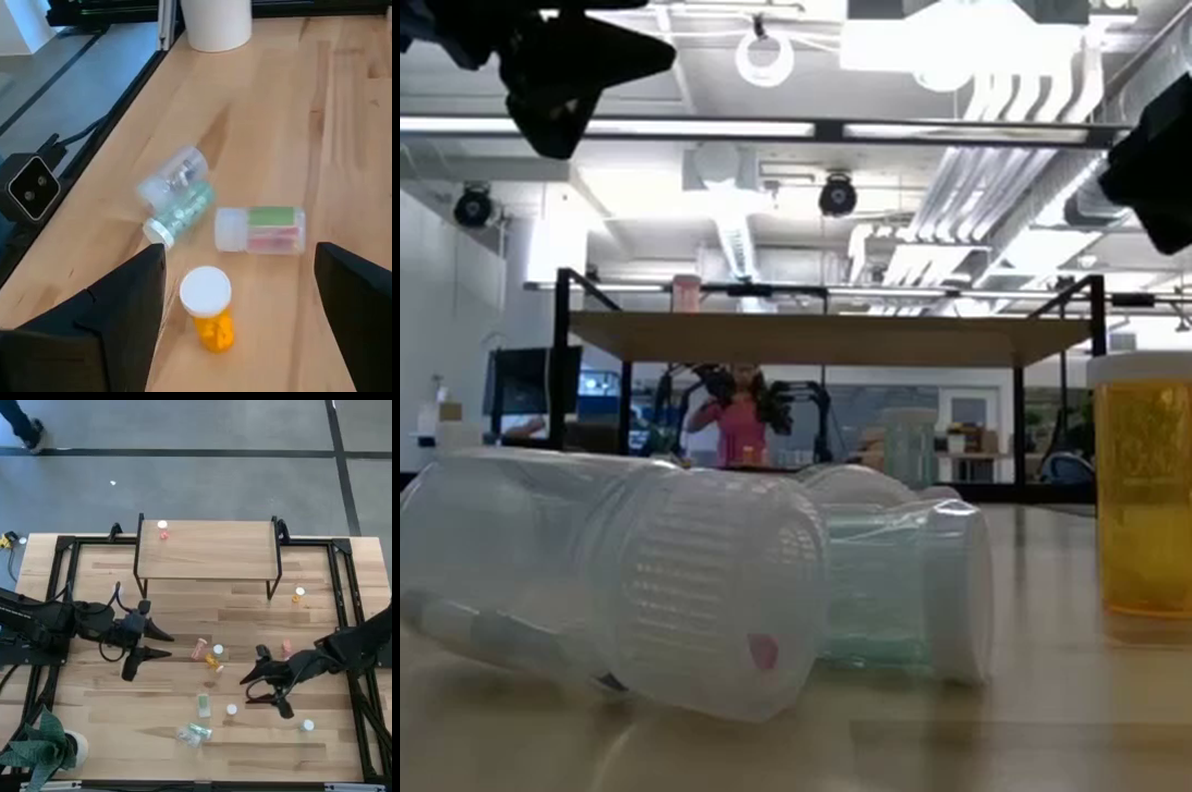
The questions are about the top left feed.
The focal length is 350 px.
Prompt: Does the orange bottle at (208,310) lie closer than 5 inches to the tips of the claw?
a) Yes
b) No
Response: a

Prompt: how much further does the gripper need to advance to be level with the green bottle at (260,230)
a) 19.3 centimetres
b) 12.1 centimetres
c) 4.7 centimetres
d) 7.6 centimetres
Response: b

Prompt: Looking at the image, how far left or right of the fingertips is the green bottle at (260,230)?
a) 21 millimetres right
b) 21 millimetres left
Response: a

